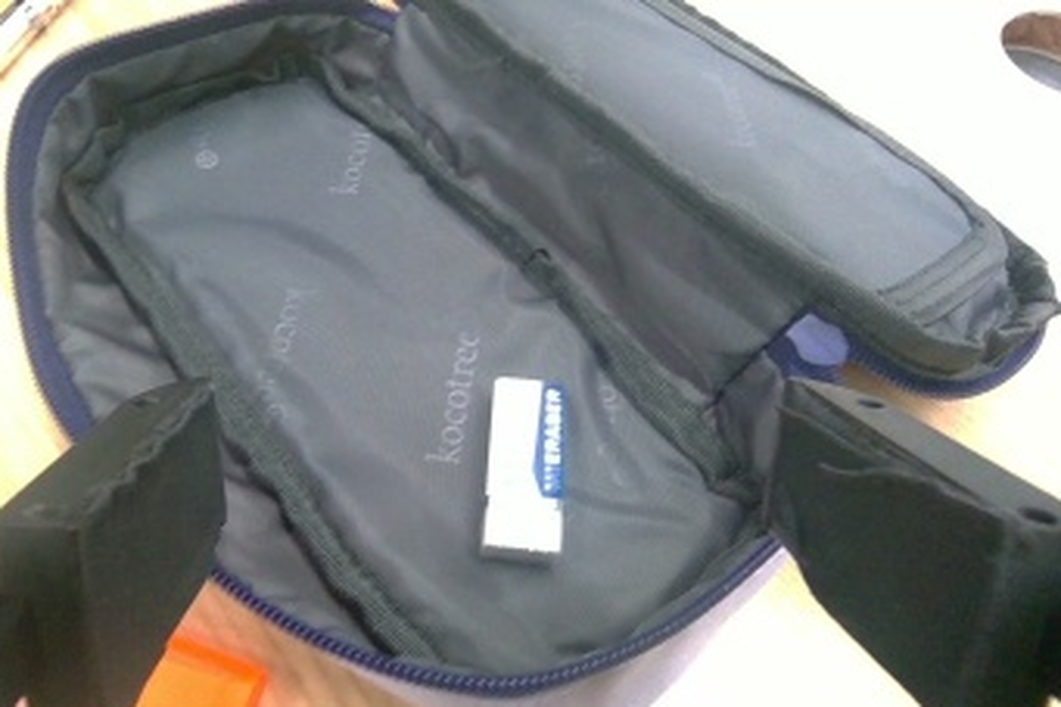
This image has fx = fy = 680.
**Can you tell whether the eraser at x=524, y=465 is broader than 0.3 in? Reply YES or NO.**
YES

